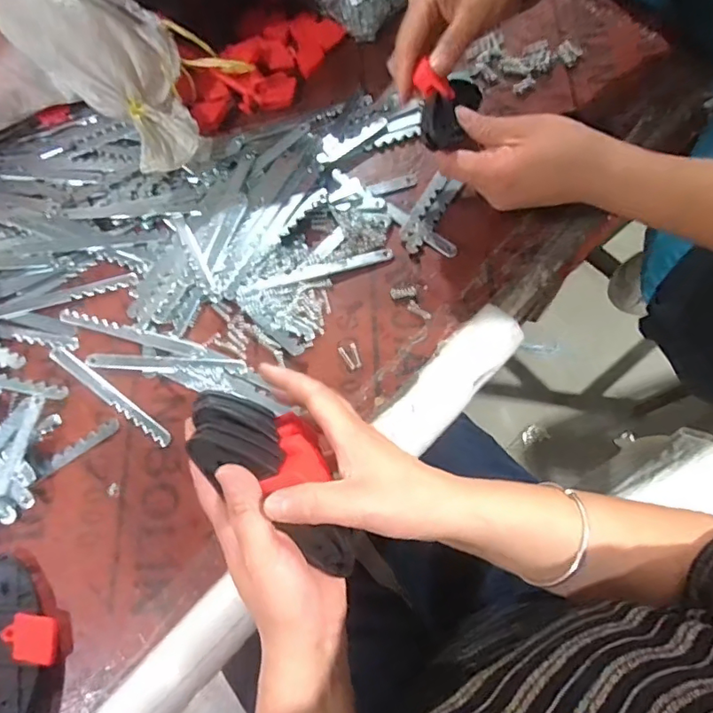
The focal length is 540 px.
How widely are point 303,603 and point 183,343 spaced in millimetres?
263

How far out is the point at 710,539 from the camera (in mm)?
333

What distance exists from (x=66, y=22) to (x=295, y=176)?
8.98 inches

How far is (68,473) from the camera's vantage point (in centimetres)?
45.4

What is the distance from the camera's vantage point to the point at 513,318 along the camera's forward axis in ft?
1.54

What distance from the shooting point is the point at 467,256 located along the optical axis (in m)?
0.50

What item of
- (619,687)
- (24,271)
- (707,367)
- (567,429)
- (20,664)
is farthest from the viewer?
(567,429)

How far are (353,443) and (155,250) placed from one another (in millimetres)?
307

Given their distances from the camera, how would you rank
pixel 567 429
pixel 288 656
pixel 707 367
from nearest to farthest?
pixel 288 656 → pixel 707 367 → pixel 567 429

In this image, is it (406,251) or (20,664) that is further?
(406,251)

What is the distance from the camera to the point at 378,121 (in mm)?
552

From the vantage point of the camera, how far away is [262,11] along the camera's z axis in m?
0.60

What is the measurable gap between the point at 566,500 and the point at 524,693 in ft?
0.39

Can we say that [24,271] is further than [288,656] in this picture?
Yes

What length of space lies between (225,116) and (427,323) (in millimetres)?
314

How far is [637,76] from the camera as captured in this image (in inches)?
21.62

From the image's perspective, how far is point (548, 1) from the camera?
59.5 centimetres

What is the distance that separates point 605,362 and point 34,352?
1032 millimetres

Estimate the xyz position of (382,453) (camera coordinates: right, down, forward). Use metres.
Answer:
(0.016, 0.060, 0.332)

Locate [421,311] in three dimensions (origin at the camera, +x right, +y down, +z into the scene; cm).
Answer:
(5.9, -4.0, 48.2)

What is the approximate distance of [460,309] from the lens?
48.1 cm

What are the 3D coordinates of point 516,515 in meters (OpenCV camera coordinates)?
(0.098, 0.098, 0.329)

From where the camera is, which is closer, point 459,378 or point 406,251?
point 459,378
